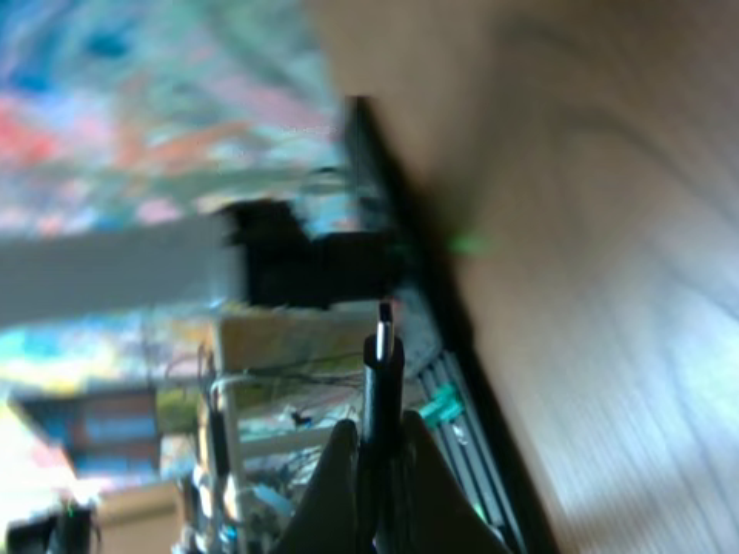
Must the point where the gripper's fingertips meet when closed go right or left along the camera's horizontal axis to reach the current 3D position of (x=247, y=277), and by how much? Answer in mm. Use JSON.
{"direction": "left", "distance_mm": 88}

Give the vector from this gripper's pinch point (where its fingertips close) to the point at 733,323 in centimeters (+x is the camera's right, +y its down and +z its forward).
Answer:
(16.0, -1.4, 12.3)

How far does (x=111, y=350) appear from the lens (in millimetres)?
1621

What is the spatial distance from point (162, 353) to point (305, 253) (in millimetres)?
1509

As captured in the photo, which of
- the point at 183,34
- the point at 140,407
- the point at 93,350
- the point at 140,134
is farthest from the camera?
the point at 140,407

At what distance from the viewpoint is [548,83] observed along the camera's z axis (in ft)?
1.002

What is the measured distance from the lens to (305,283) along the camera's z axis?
38.9cm

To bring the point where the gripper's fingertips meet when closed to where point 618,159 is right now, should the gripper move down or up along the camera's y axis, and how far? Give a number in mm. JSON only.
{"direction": "up", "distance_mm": 97}

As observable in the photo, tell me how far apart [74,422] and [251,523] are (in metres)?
0.812

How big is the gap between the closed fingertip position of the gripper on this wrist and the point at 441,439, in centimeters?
33.4

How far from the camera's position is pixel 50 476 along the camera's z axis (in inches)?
112.25

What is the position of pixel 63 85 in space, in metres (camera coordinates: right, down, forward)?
(-0.524, -0.329, 0.842)

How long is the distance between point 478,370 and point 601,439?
114 mm

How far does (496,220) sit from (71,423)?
1.869m

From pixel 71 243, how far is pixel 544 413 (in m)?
0.334

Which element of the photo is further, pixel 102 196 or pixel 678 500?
pixel 102 196

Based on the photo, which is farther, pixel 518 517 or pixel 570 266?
pixel 518 517

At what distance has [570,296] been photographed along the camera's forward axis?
30.0cm

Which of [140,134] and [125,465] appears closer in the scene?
[140,134]

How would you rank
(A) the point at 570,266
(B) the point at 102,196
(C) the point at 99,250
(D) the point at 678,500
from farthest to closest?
1. (B) the point at 102,196
2. (C) the point at 99,250
3. (A) the point at 570,266
4. (D) the point at 678,500

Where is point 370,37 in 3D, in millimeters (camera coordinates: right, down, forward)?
(1, -250, 519)

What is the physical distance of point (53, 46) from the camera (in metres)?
0.782

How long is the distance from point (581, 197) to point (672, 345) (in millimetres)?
95

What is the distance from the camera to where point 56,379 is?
5.542 feet

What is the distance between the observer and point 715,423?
0.746 feet

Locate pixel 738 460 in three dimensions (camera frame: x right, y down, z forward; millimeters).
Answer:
(162, 81, 219)

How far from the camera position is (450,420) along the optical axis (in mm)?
397
